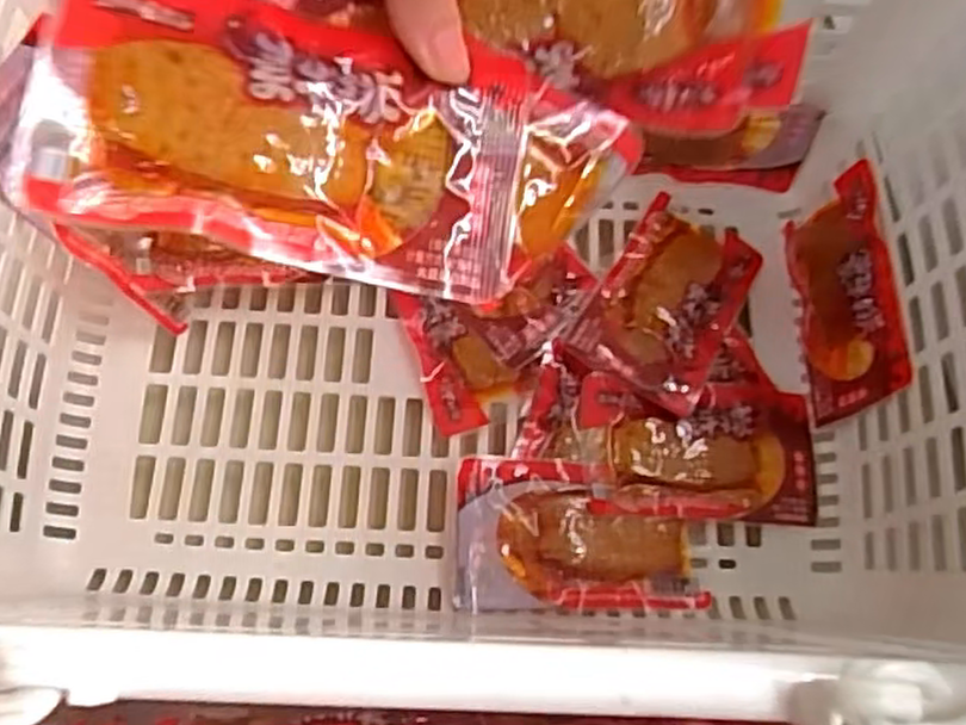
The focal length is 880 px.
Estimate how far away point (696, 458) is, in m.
0.398
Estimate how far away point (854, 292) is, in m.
0.411
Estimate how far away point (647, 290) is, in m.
0.421
